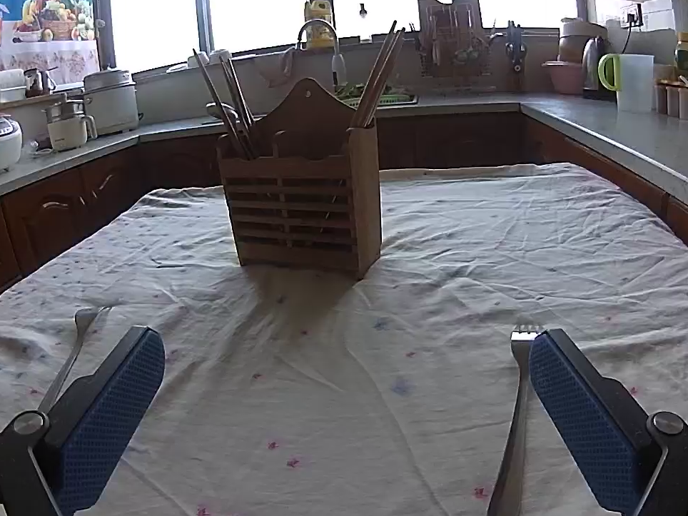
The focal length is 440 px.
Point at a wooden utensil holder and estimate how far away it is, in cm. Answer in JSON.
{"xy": [300, 206], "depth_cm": 41.1}
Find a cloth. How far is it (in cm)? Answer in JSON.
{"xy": [305, 477], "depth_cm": 19.3}
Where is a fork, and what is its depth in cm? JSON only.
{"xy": [503, 512], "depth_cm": 15.5}
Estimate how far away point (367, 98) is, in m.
0.407
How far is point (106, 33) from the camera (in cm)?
223.1
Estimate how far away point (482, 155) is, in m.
1.412
